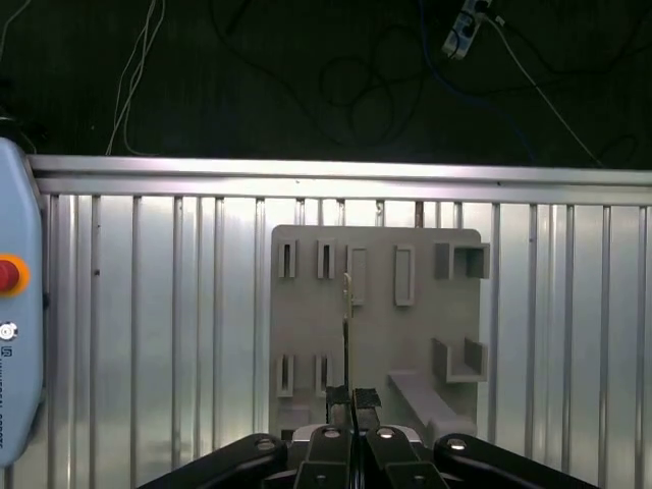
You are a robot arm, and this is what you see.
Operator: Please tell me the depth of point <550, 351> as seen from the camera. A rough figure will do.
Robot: 16 in
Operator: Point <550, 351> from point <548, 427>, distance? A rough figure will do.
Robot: 3 in
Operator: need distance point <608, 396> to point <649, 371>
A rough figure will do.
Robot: 2 in
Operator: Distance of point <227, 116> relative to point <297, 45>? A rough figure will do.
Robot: 12 in
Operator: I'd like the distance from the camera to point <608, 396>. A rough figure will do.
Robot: 16 in
